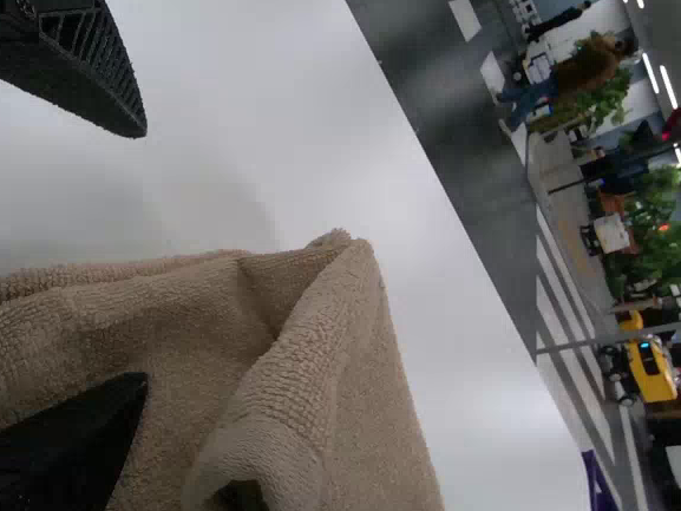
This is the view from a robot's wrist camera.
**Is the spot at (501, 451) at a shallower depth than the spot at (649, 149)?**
Yes

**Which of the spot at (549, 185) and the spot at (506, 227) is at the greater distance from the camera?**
The spot at (549, 185)

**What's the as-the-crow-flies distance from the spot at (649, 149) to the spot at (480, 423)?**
About 6.749 m

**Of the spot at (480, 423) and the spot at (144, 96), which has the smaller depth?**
The spot at (144, 96)

